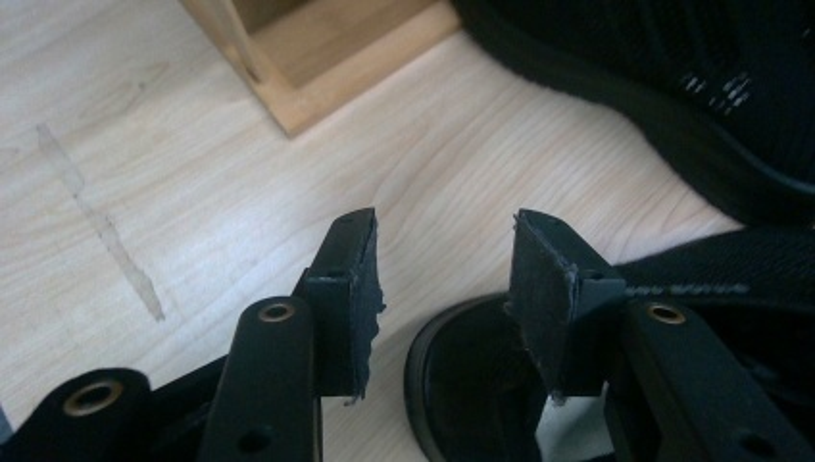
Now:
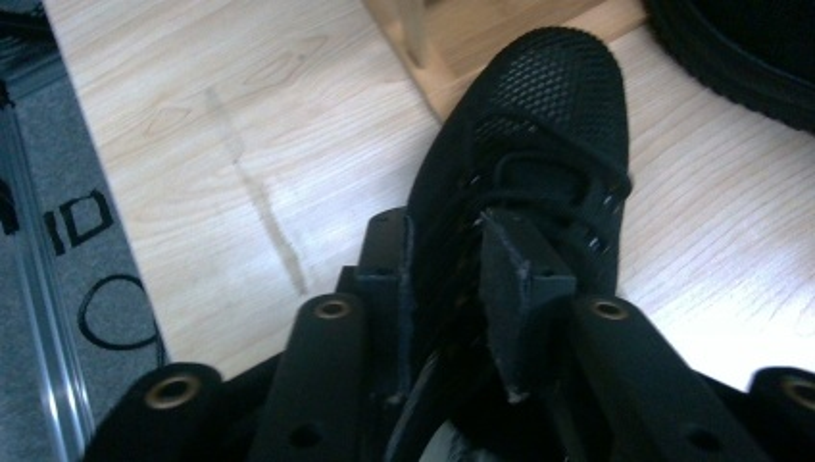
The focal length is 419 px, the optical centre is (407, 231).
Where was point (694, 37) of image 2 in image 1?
[499, 33]
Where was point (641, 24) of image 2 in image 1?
[458, 28]
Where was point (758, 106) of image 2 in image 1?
[562, 87]
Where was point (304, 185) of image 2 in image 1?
[153, 210]
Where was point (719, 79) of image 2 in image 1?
[527, 67]
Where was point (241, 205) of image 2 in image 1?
[85, 239]
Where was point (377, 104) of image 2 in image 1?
[224, 122]
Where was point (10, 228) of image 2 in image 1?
out of view
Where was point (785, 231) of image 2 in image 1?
[597, 189]
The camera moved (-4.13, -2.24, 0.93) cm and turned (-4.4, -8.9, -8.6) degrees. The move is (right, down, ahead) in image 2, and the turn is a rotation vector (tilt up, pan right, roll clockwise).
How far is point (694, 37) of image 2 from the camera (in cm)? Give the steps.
Match in image 1: (499, 33)
Lens distortion: small
With the camera's turn undone = (499, 33) rotated by (4.4, 8.9, 8.6) degrees = (610, 3)
Parallax in x = 610 - 694 = -84 px
Pixels from centre = 610 - 407 = 203 px
Depth = (focal length * move right - pixels from centre * move ahead) / parallax = (419 * (-4.13) - 203 * 0.93) / (-84) = (-1730.47 - 188.79) / (-84) = -1919.26 / (-84) = 22.8 cm
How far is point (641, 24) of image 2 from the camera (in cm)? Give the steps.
Match in image 1: (458, 28)
Lens distortion: small
With the camera's turn undone = (458, 28) rotated by (4.4, 8.9, 8.6) degrees = (565, -6)
Parallax in x = 565 - 641 = -76 px
Pixels from centre = 565 - 407 = 158 px
Depth = (focal length * move right - pixels from centre * move ahead) / parallax = (419 * (-4.13) - 158 * 0.93) / (-76) = (-1730.47 - 146.94) / (-76) = -1877.41 / (-76) = 24.7 cm
